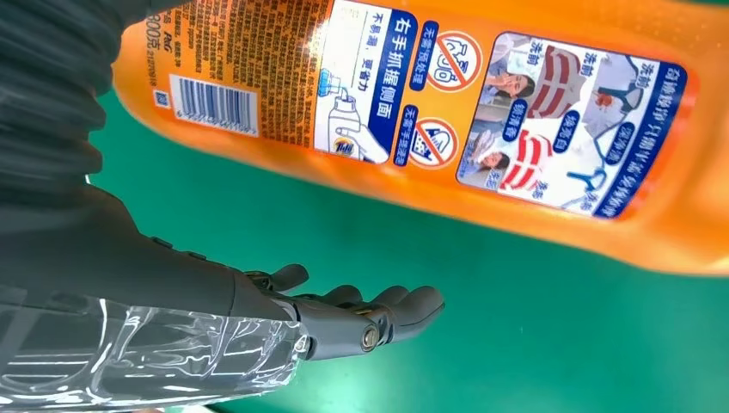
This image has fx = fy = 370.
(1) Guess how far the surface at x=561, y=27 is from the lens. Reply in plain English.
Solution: About 4.1 in from the camera.
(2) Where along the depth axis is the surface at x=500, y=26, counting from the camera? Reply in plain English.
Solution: I'd estimate 4.2 in.
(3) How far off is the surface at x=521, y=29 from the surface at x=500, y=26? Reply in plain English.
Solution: They're about 0.2 in apart.
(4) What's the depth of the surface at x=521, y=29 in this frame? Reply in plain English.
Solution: Looks like 4.2 in.
